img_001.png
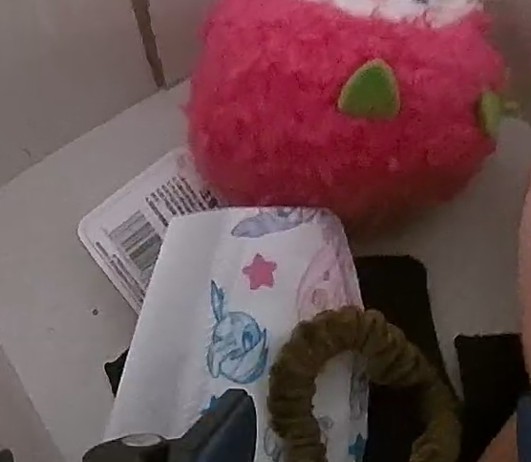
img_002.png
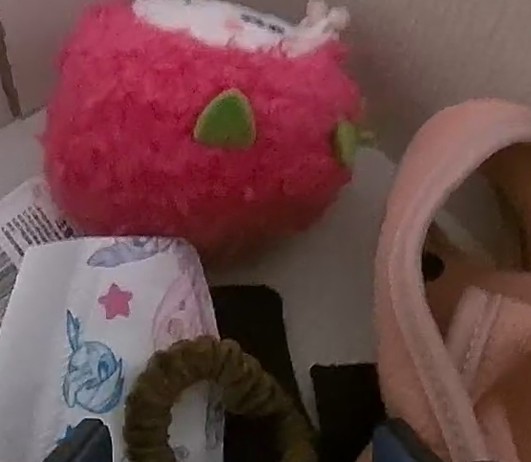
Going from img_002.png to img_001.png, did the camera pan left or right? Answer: left
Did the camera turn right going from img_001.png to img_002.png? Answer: yes
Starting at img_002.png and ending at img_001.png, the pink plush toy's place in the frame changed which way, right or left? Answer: right
